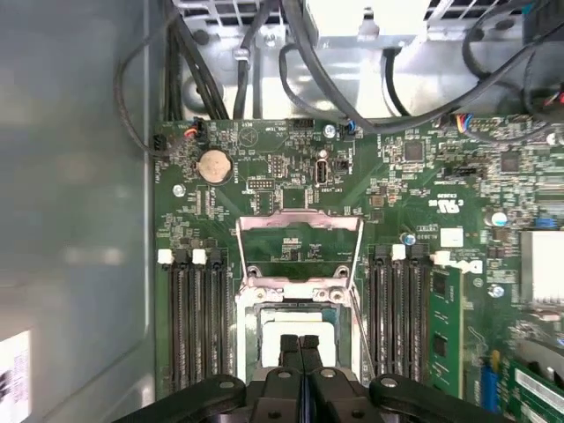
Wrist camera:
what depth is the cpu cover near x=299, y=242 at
21.7 cm
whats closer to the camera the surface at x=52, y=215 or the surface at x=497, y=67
The surface at x=52, y=215
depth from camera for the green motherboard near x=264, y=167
21.9 cm
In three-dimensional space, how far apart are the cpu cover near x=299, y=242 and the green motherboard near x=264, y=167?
5.1 cm
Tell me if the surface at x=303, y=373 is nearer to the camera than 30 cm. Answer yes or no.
Yes
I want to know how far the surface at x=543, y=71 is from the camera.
21.4 cm
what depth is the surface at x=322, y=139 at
21.7 cm
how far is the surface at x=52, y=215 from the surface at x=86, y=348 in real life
6.3 cm
